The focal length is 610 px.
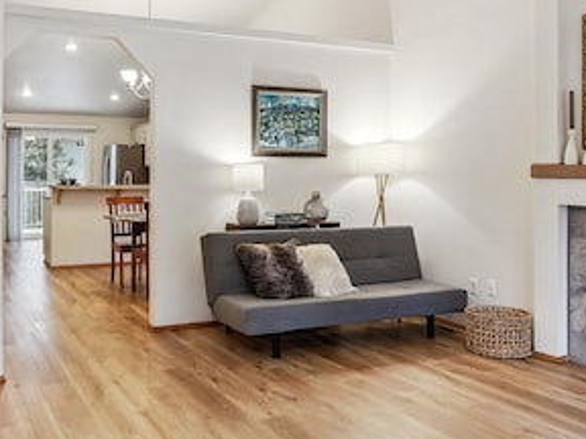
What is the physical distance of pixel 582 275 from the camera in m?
4.29

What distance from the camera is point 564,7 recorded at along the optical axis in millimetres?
4187

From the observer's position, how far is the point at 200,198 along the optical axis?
4772mm

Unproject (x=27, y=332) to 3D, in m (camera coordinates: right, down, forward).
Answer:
(-2.04, 0.86, 4.52)

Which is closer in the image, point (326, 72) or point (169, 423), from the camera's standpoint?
point (169, 423)

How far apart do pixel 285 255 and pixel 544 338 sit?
5.78 feet

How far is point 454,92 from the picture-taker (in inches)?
197

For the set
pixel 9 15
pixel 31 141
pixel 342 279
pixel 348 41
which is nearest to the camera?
pixel 9 15

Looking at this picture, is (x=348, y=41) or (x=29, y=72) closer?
(x=348, y=41)

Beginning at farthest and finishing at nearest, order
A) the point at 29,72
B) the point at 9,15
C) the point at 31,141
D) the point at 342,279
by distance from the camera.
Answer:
the point at 31,141
the point at 29,72
the point at 342,279
the point at 9,15

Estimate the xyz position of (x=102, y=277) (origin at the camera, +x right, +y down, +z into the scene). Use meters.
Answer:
(-2.23, 0.67, 6.93)

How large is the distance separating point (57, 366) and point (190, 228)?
1.46 metres

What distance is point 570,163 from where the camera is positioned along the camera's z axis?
4.16 meters

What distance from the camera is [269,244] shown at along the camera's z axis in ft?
14.6

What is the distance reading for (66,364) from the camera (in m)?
3.81

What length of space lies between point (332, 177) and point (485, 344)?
185 centimetres

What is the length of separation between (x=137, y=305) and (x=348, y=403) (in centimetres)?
274

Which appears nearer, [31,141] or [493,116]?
[493,116]

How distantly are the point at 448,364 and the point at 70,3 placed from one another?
214 inches

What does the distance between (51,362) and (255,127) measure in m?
2.39

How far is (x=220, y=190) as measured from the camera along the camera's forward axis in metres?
4.88

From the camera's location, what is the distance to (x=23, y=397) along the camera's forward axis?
3.24m

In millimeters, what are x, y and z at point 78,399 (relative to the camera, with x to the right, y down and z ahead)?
(-1169, 968, 3255)
